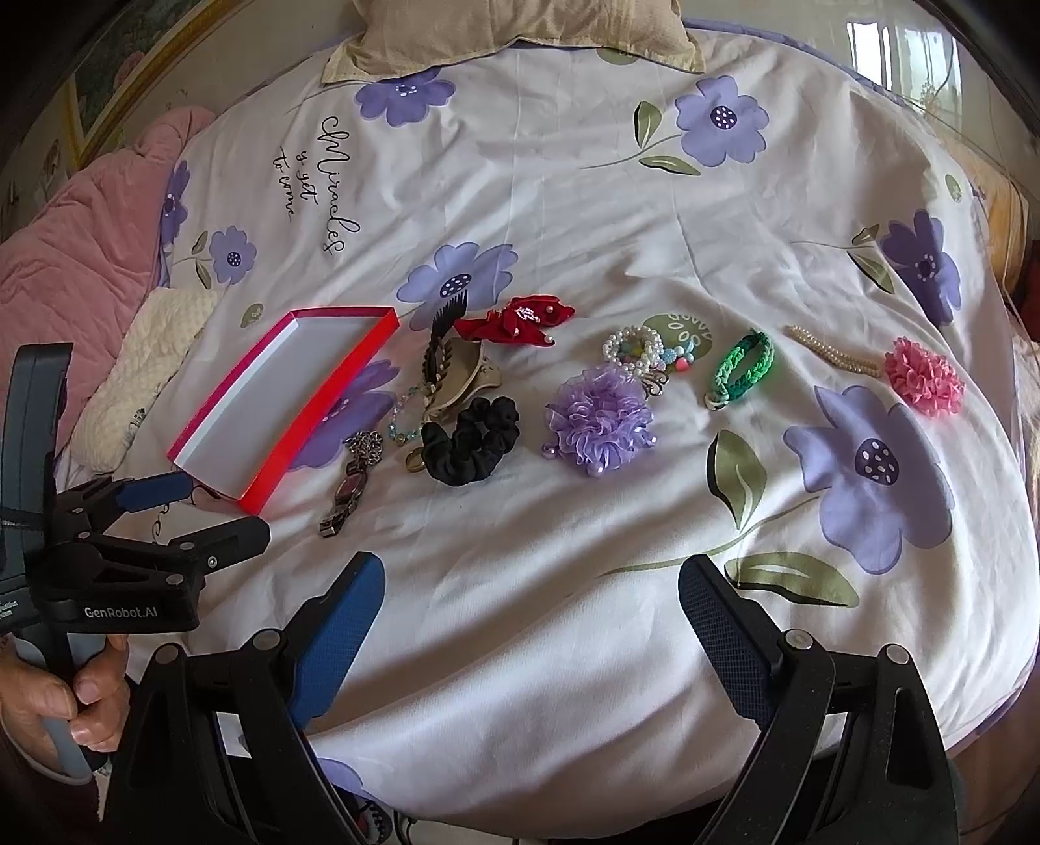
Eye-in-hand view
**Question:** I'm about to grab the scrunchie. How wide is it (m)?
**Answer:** roughly 0.077 m

